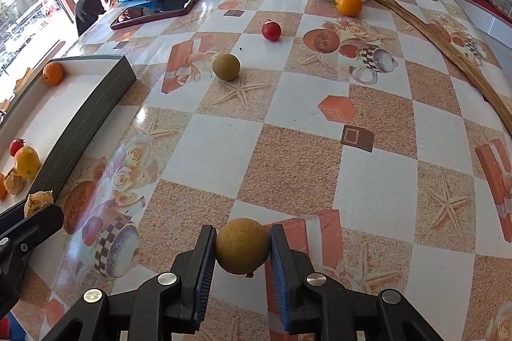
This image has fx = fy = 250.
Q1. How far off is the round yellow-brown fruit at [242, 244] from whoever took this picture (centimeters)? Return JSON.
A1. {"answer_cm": 10.1}

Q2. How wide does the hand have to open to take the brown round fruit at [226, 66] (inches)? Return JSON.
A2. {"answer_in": 1.0}

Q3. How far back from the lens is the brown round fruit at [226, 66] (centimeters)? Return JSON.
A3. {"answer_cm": 20.8}

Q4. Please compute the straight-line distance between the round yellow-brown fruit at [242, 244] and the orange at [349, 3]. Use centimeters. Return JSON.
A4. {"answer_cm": 30.9}

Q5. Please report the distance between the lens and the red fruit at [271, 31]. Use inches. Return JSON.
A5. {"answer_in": 9.3}

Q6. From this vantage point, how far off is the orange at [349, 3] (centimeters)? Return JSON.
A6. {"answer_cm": 24.2}

